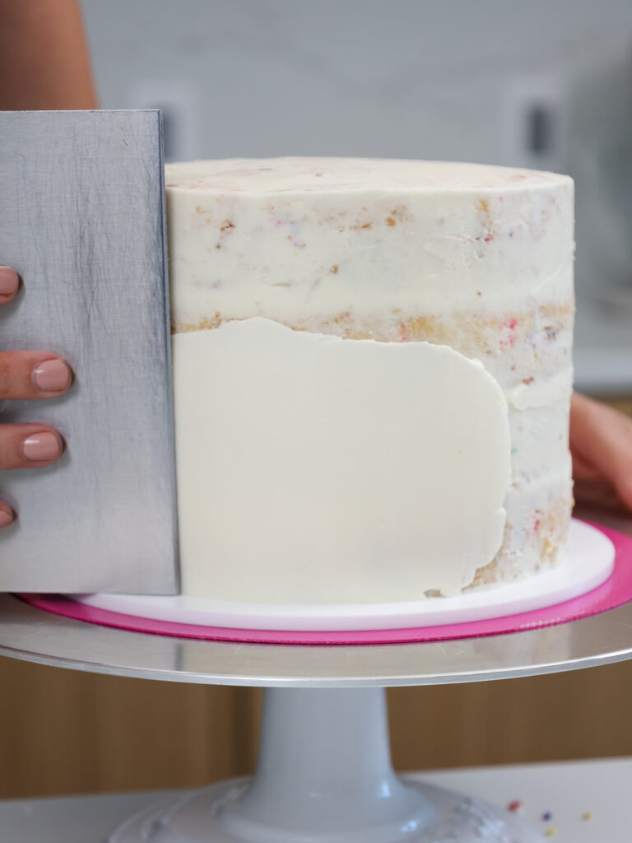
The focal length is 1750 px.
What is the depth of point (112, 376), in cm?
66.7
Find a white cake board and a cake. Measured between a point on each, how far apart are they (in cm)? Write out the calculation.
White cake board: at (390, 617), depth ~ 66.6 cm
Cake: at (369, 377), depth ~ 66.8 cm
Gap across the image ~ 9.1 cm
Depth gap = 66.8 - 66.6 = 0.2 cm
Distance = sqrt(gap across the image**2 + depth gap**2) = sqrt(9.1**2 + 0.2**2) = 9.1 cm
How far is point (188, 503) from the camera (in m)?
0.691
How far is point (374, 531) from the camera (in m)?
0.681
